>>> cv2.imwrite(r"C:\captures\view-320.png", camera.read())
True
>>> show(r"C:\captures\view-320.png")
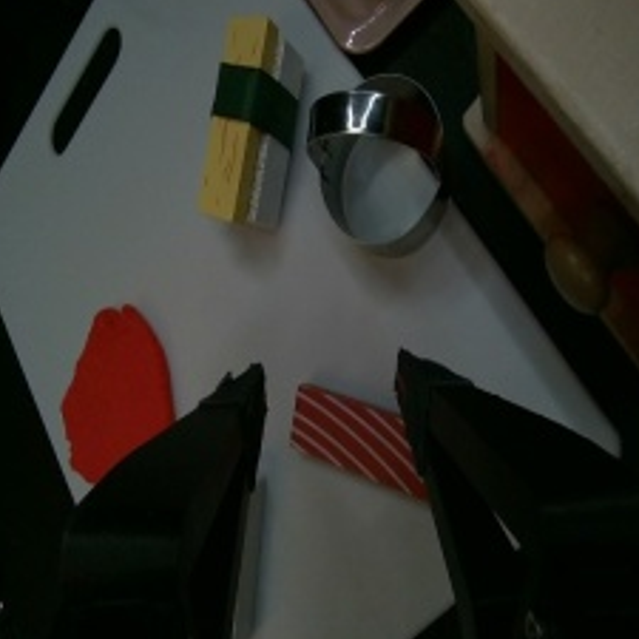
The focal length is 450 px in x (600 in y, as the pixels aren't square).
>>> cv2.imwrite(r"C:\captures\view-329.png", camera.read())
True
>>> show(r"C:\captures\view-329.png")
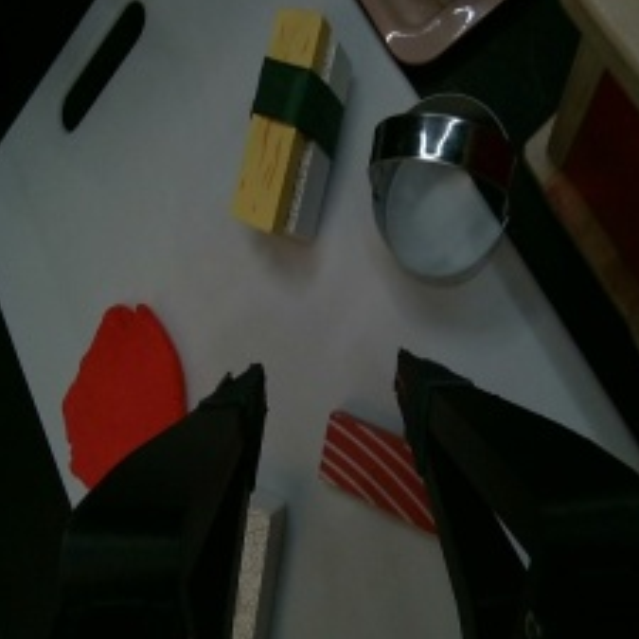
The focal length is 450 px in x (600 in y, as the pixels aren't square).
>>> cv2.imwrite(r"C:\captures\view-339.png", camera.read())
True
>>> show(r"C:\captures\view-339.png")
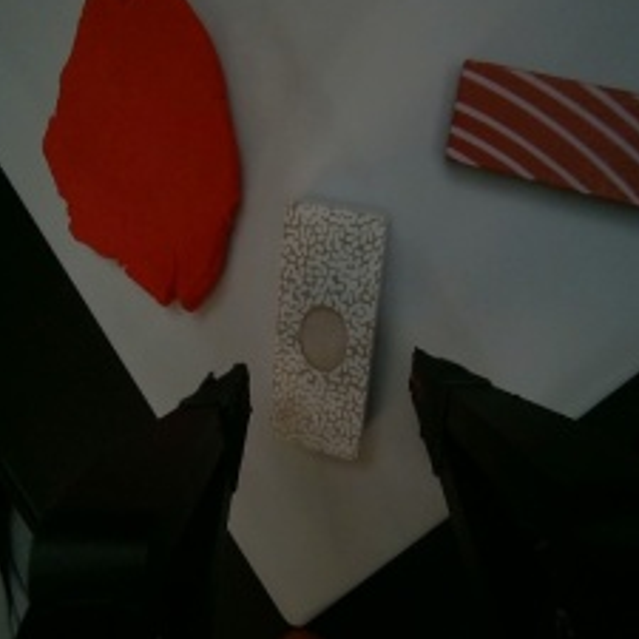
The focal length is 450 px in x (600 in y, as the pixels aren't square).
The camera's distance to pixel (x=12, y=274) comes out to 225 mm.
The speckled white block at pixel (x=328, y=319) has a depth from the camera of 168 mm.
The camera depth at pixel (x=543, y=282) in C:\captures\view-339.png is 167 mm.
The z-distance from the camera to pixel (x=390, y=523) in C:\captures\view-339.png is 196 mm.
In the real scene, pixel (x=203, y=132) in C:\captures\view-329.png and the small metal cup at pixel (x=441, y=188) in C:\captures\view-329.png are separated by 138 mm, point to point.
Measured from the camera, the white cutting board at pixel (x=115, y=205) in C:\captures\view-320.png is 295 mm away.
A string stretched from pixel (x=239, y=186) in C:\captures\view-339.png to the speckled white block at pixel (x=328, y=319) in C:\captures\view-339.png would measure 56 mm.
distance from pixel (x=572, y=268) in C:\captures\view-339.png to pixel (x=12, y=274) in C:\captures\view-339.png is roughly 258 mm
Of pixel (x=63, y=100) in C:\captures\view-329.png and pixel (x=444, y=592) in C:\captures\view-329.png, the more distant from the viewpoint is pixel (x=63, y=100) in C:\captures\view-329.png.
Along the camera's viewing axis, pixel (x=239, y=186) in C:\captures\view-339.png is 182 mm out.
